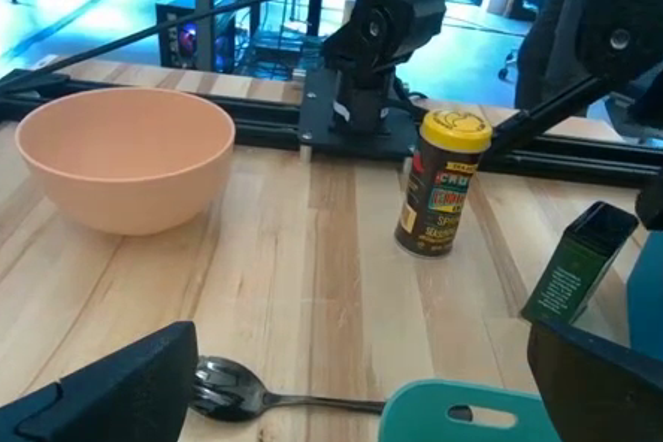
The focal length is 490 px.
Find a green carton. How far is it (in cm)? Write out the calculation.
Position in the image: (575, 266)
Opposite edges: (555, 251), (601, 281)
Apparent size = sqrt((601 - 555)^2 + (281 - 251)^2) = 55 px
True size ≈ 3.3 cm
Depth = focal length * true size / apparent size = 490 * 3.3 / 55 = 29.4 cm
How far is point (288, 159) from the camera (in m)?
0.494
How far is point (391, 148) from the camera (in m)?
0.485
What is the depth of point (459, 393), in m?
0.229
